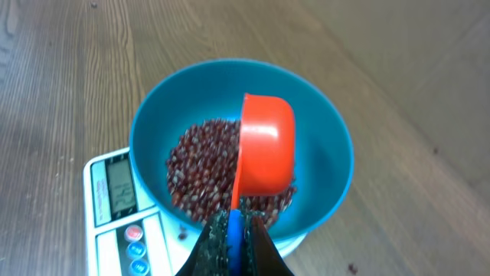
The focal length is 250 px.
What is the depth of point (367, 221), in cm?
27.0
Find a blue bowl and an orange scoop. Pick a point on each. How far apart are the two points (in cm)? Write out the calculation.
Blue bowl: at (197, 95), depth ≈ 24.4 cm
Orange scoop: at (266, 152), depth ≈ 13.0 cm
Gap in the image plane ≈ 7.4 cm
Depth gap = 24.4 − 13.0 = 11.4 cm
Distance = √(gap in the image plane² + depth gap²) = √(7.4² + 11.4²) = 13.6 cm
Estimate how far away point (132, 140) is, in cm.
17.0
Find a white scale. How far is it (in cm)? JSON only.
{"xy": [135, 246], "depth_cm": 20.8}
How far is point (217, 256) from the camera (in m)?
0.062
